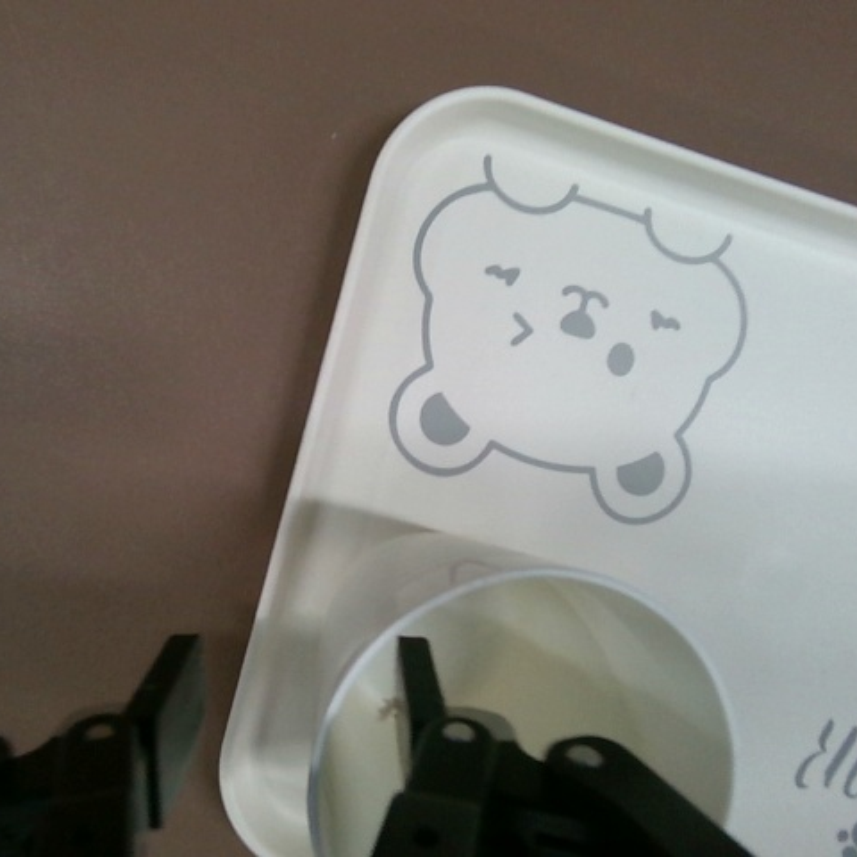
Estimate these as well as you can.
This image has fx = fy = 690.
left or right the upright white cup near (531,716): right
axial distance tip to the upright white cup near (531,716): 2.1 cm
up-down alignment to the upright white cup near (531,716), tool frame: down: 1.6 cm
